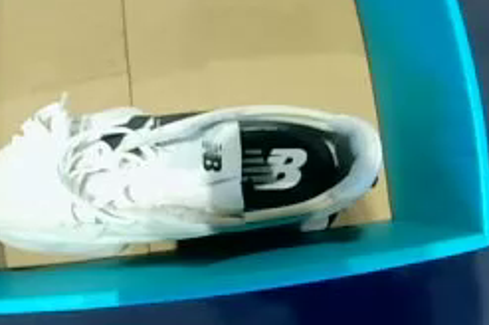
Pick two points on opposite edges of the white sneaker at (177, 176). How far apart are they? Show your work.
Actual span: about 7.2 cm
Edges: (176, 237), (179, 115)
Span in the image = sqrt((179 - 176)^2 + (237 - 115)^2) = 122 px
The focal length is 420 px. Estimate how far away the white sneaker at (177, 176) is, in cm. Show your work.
Distance from the camera = focal length * actual span / span in the image = 420 * 7.2 / 122 = 24.8 cm
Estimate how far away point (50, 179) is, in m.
0.251
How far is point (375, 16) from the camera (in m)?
0.306
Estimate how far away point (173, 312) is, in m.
0.344
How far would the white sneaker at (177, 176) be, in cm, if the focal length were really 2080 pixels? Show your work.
Distance from the camera = focal length * actual span / span in the image = 2080 * 7.2 / 122 = 122.8 cm
